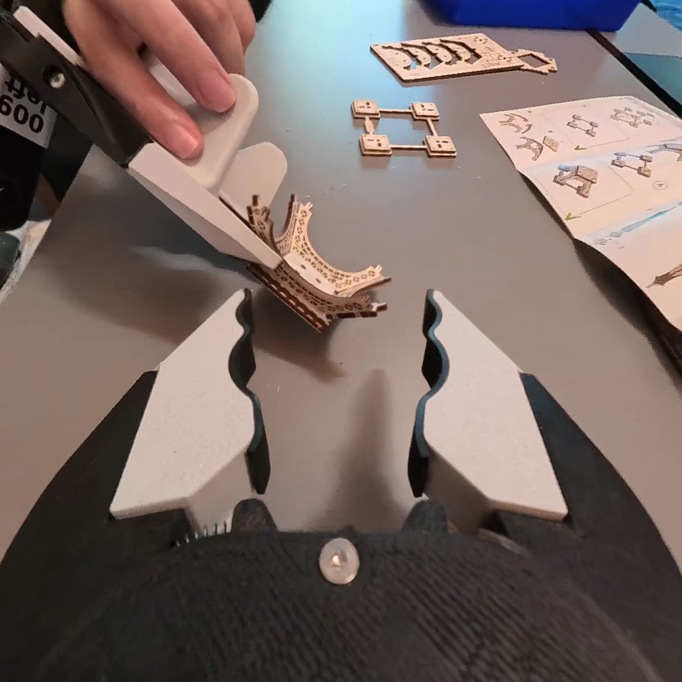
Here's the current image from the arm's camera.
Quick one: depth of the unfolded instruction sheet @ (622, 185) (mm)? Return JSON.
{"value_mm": 256}
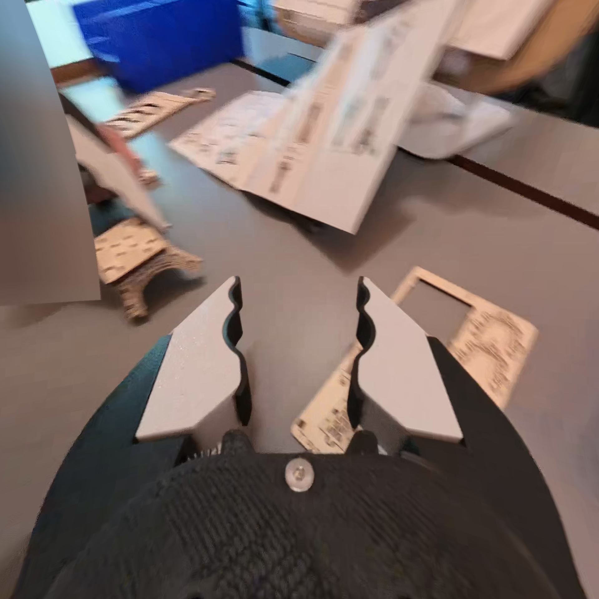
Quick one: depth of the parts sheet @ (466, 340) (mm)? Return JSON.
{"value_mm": 179}
